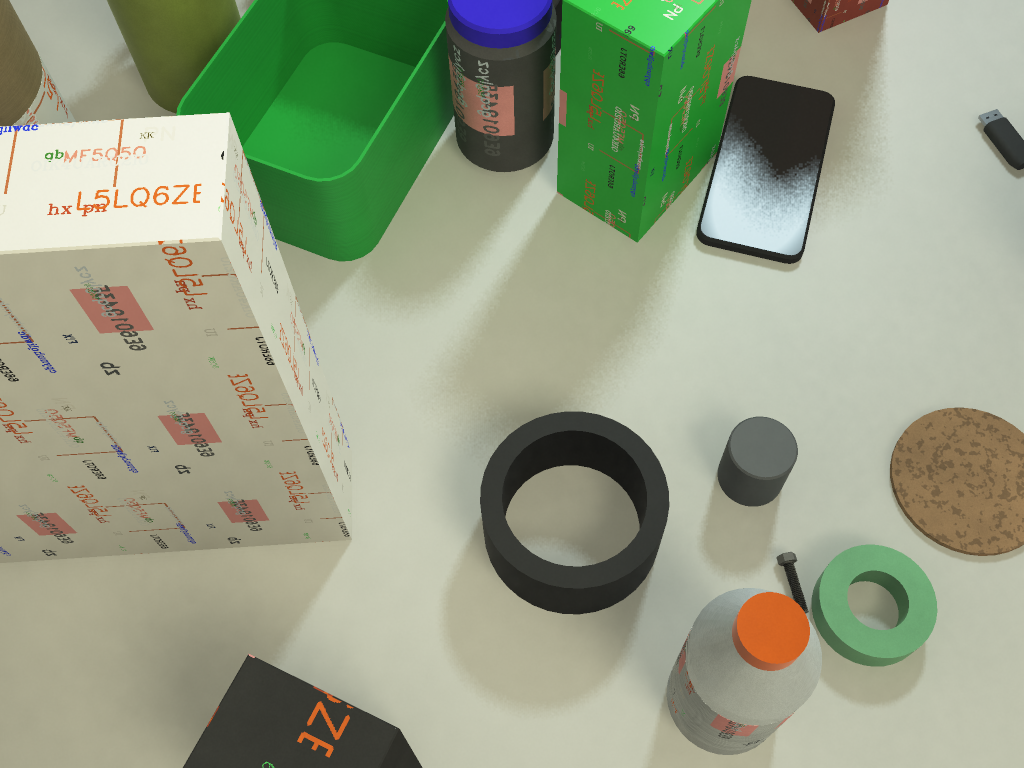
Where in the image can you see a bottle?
(743, 670)

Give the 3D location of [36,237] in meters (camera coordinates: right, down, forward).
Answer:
(-0.155, -0.048, 0.367)

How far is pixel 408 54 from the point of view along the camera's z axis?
774 millimetres

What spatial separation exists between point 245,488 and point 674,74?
0.309 metres

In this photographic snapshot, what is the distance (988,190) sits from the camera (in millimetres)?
730

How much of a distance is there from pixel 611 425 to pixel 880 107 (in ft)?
1.077

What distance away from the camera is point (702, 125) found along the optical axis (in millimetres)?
686

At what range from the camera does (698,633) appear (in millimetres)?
500

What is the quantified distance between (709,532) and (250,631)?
25.8cm

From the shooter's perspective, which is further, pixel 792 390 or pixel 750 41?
pixel 750 41

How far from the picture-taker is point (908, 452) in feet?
2.109

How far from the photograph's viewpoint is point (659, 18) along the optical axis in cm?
57.9

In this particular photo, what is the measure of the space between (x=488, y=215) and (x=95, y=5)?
34.6cm

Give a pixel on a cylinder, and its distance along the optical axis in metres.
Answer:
(757, 461), 0.601 metres

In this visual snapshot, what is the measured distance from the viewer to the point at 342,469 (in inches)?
23.98

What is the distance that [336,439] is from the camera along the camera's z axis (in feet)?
1.949

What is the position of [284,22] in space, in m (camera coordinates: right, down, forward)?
(-0.151, -0.240, 0.746)

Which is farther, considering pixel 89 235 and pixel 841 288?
pixel 841 288

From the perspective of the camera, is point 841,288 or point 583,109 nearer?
point 583,109
